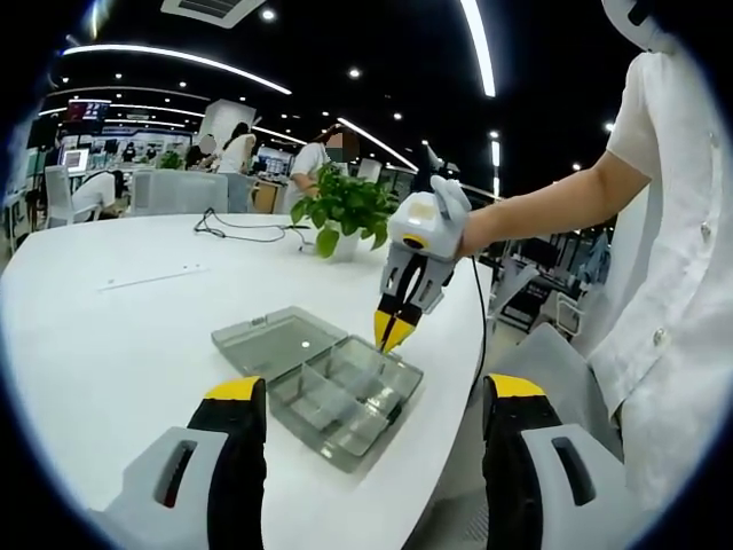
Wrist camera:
How far away does the surface at x=346, y=73 sit from the point where this was shot? In centimetres, please. Use a full sentence.
Answer: Measured from the camera, the surface at x=346, y=73 is 282 cm away.
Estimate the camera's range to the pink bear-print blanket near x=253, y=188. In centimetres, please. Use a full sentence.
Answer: I don't see a pink bear-print blanket.
At which pixel can you see any box, and how far away, in centimetres?
Answer: x=332, y=395, 25 cm
Camera-wise, the surface at x=472, y=165 or the surface at x=267, y=248, which is closer? Use a full sentence.
Answer: Between the surface at x=472, y=165 and the surface at x=267, y=248, the one that comes first in depth is the surface at x=267, y=248.
